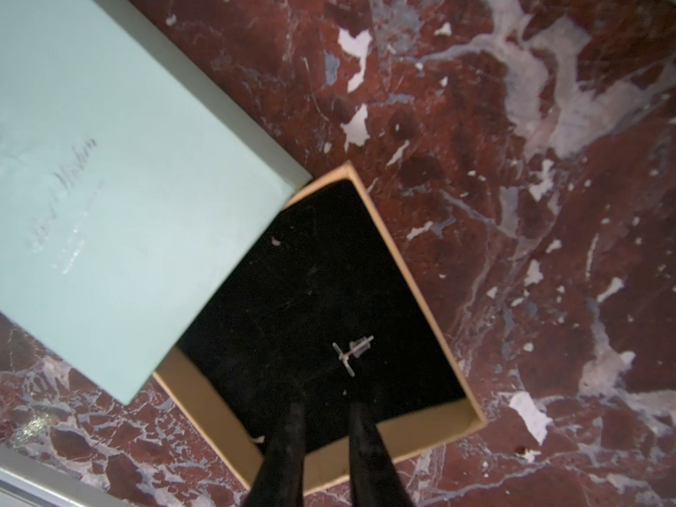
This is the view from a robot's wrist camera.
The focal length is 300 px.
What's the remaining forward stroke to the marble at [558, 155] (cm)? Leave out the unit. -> 4.1
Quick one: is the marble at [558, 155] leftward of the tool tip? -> Nope
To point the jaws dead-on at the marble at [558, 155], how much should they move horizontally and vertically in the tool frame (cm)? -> right 7.8, then up 6.7
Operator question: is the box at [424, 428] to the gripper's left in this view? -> Nope
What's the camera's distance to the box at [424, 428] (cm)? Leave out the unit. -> 10.5
